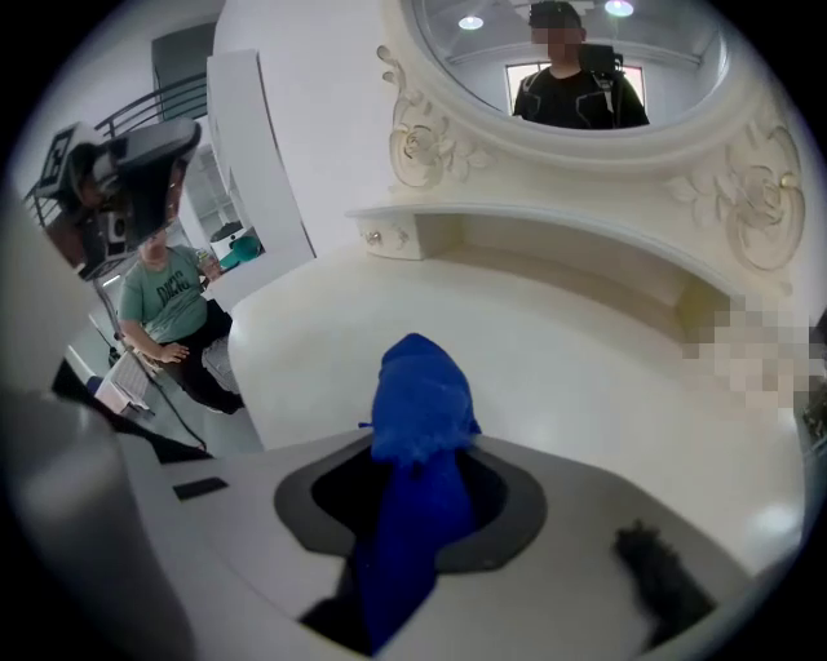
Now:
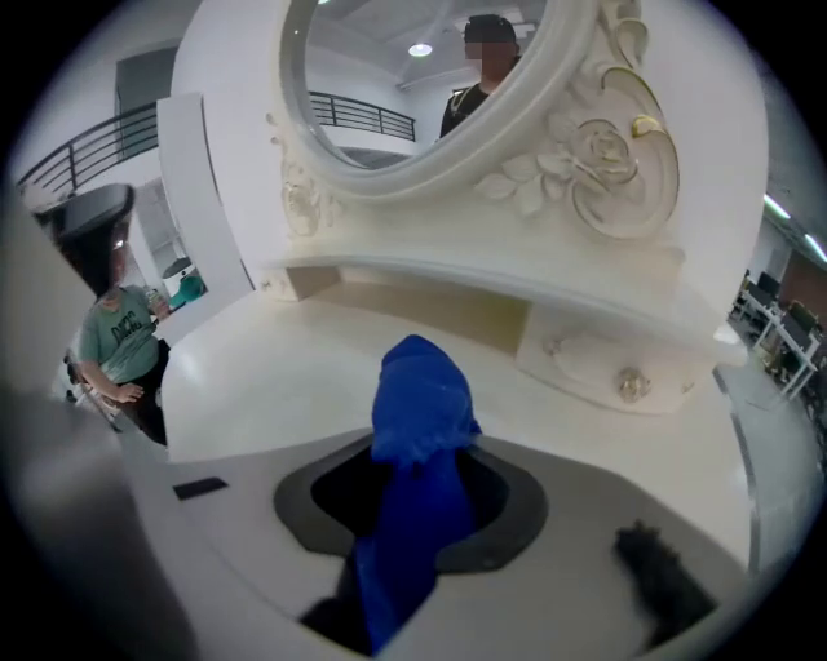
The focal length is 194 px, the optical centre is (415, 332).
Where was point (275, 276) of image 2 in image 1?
[392, 226]
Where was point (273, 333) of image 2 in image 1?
[409, 294]
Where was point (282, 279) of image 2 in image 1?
[402, 229]
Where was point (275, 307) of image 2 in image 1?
[385, 264]
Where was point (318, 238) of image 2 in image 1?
[438, 192]
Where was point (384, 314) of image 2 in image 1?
[558, 288]
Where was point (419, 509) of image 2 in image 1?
on the gripper
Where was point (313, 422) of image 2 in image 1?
[564, 416]
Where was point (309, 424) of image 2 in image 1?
[560, 418]
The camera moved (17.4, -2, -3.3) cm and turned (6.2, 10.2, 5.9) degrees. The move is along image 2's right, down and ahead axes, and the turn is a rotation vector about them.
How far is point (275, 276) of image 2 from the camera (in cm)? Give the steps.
In image 1: (392, 226)
Lens distortion: too large to triangulate
Estimated depth ~ 33.0 cm
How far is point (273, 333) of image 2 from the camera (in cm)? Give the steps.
In image 1: (409, 294)
Lens distortion: too large to triangulate
Estimated depth ~ 27.1 cm
